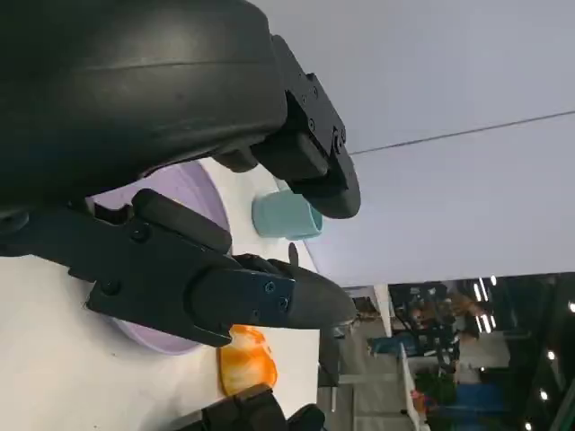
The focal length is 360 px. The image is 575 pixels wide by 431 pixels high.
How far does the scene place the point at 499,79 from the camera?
0.48 metres

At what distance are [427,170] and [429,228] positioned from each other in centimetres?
14.5

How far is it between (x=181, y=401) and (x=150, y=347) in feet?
0.35

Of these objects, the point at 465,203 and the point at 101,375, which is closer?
the point at 101,375

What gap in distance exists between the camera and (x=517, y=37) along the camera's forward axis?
17.53 inches

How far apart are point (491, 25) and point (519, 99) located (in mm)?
118

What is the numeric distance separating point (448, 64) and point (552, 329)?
3.68 m

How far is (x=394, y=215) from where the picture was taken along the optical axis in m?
0.70

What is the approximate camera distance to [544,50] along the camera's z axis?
45.0cm

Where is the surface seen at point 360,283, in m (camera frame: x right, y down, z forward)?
(0.170, 0.166, 0.884)

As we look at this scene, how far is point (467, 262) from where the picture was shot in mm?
752

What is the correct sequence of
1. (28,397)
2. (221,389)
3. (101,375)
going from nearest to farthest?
(28,397), (101,375), (221,389)

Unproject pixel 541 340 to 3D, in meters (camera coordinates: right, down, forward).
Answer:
(2.359, 1.180, 3.314)

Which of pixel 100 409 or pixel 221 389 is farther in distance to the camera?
pixel 221 389

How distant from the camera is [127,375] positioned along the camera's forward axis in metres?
0.28

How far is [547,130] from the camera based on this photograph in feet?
1.71

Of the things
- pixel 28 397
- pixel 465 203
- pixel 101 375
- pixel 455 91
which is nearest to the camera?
pixel 28 397

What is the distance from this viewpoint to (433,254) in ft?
2.48

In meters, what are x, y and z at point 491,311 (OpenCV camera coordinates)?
(1.956, 0.928, 3.441)

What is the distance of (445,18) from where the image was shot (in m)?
0.45

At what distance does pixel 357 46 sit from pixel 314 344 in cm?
57.2

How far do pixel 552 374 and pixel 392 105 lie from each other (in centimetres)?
399.0

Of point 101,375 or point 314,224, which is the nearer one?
point 101,375
